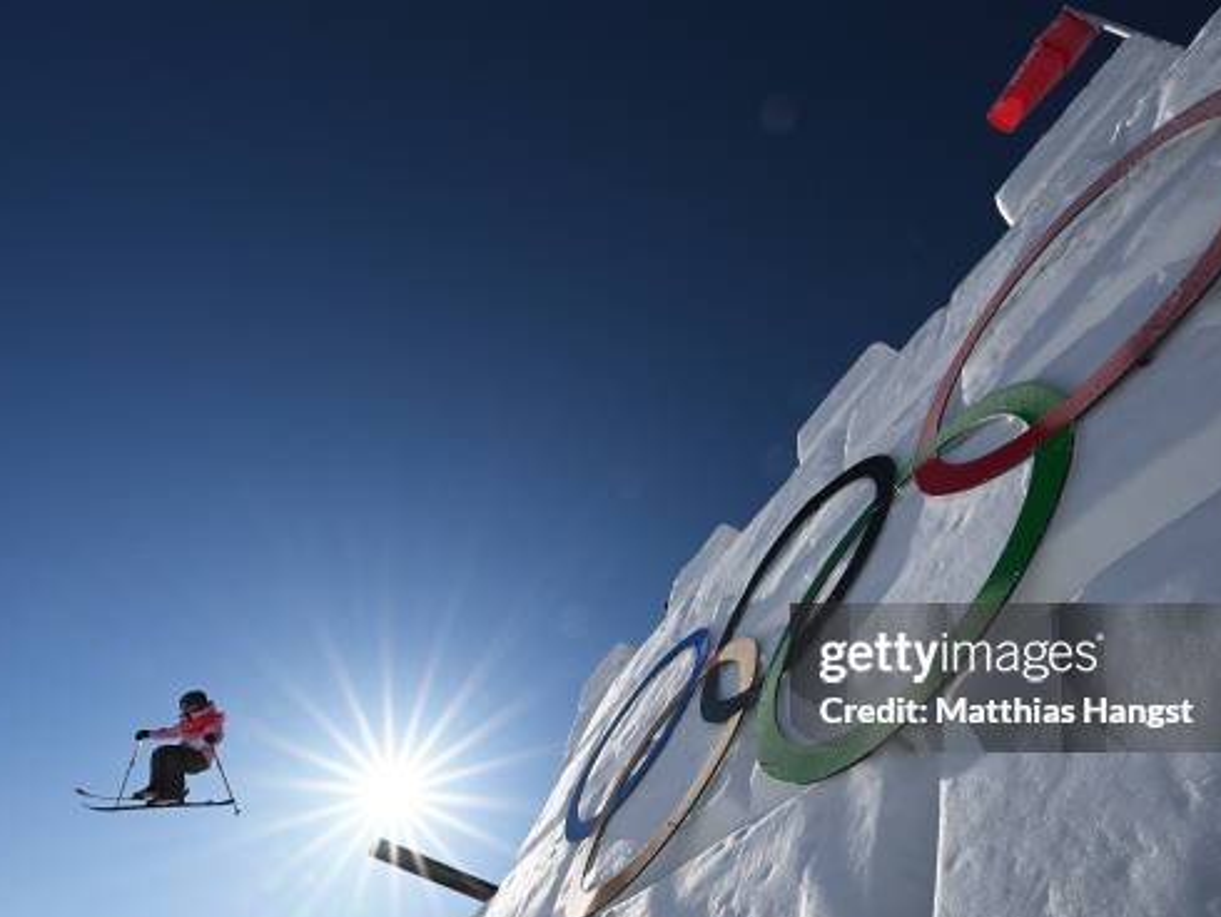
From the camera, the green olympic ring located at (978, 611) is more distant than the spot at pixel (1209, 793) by 0.8 m.
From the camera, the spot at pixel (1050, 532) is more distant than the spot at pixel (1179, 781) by 0.7 m.
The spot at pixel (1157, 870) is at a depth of 2.0 m.
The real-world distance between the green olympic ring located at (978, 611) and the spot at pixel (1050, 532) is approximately 0.3 m.
